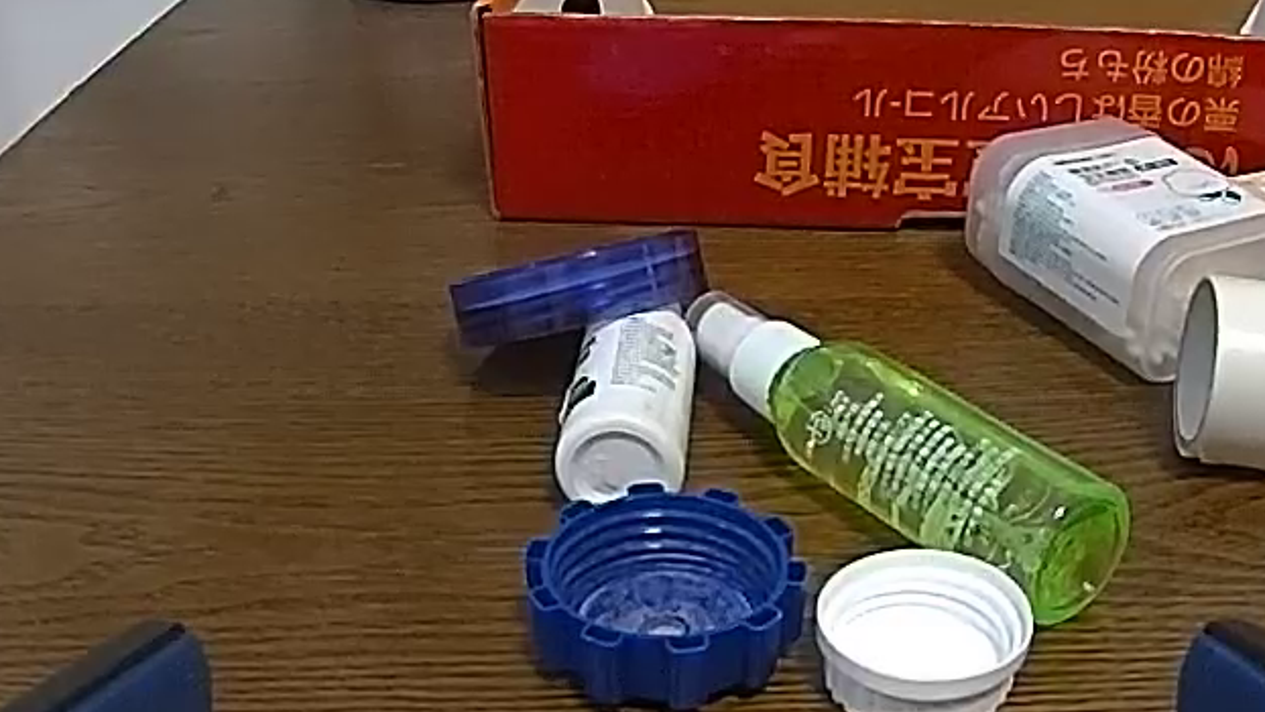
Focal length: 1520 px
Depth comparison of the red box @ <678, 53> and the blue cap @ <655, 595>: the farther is the red box.
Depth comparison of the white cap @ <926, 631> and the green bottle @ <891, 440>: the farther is the green bottle.
